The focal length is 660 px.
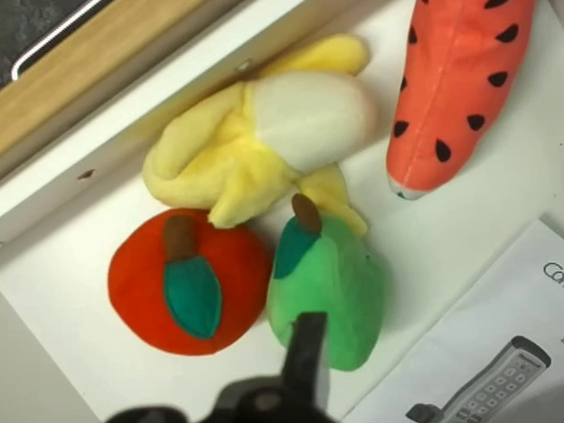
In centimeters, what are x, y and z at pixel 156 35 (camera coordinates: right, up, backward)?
(-4.2, 6.0, -24.1)

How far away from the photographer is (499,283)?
0.349 metres

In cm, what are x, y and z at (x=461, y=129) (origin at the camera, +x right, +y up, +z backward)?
(8.2, 3.8, -29.8)

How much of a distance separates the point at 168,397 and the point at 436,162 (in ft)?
0.814

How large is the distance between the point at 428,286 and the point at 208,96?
157mm

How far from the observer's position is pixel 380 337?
0.382 meters

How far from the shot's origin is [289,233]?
1.095ft

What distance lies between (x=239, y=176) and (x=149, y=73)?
6.3 centimetres

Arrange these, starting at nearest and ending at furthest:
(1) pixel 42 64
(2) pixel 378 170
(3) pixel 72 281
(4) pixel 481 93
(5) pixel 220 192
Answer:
(1) pixel 42 64 → (4) pixel 481 93 → (5) pixel 220 192 → (2) pixel 378 170 → (3) pixel 72 281

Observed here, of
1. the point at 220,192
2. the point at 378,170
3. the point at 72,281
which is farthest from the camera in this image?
the point at 72,281

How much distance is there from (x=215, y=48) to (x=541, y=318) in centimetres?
22.3

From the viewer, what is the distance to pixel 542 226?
13.16 inches

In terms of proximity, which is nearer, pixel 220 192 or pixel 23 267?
pixel 220 192

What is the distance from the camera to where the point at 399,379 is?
38.2 cm

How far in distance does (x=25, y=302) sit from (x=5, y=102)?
0.754 ft

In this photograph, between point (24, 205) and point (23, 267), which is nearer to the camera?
point (24, 205)

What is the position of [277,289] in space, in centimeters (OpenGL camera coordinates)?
(-0.2, -4.0, -34.1)

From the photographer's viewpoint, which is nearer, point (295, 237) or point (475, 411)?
point (295, 237)

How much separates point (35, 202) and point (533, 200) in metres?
0.250

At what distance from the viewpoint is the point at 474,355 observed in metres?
0.364

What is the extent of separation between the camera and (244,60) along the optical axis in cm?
29.3

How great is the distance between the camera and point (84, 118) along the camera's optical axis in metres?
0.288

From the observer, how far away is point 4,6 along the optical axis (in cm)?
122.3
